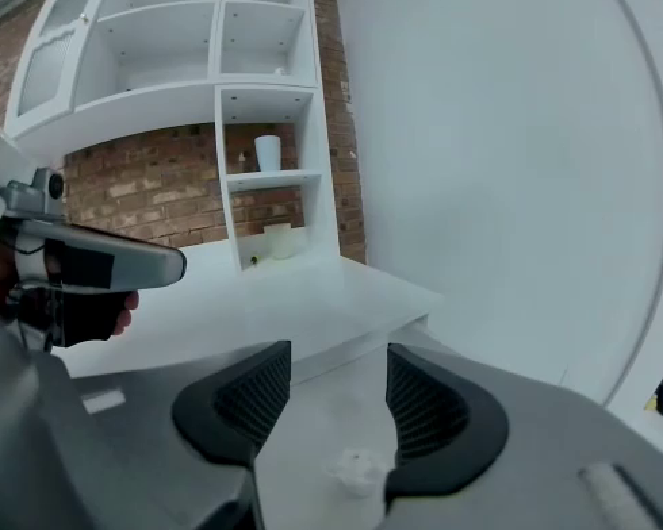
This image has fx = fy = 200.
From the viewpoint of this photo, the point at (481, 191) is 47 cm away.
From the viewpoint of this photo, the point at (428, 143) is 57 cm away.
The point at (314, 223) appears at a camera distance of 68 cm.
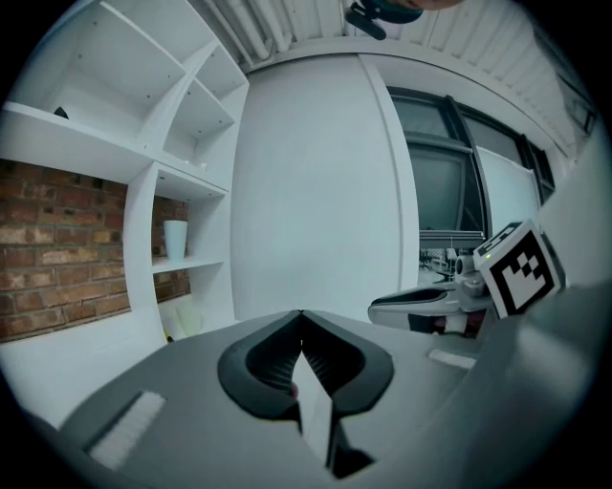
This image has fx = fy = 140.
From the viewpoint of this photo, the point at (406, 256) is 69 cm away.
From the viewpoint of this photo, the point at (236, 131) is 50 cm away.
The point at (235, 289) appears at a camera distance of 87 cm.
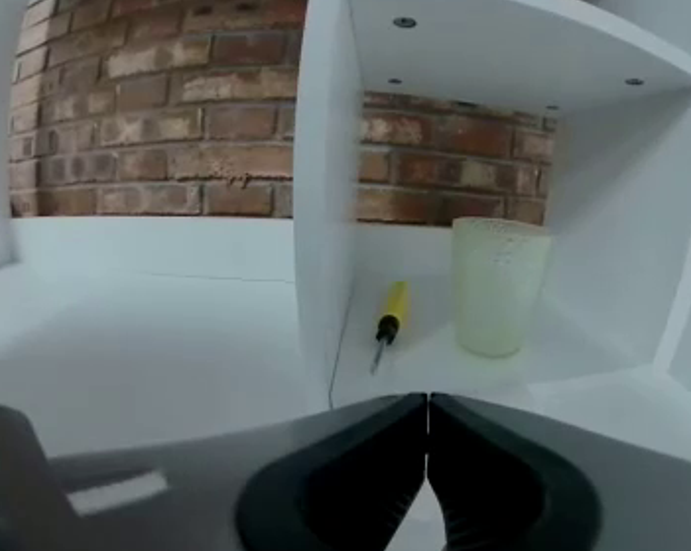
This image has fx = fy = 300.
From the viewpoint of this photo, the point at (404, 231) is 38 cm away.
From the viewpoint of this photo, the point at (394, 111) is 40 cm away.
The point at (599, 420) appears at a camera distance of 14 cm.
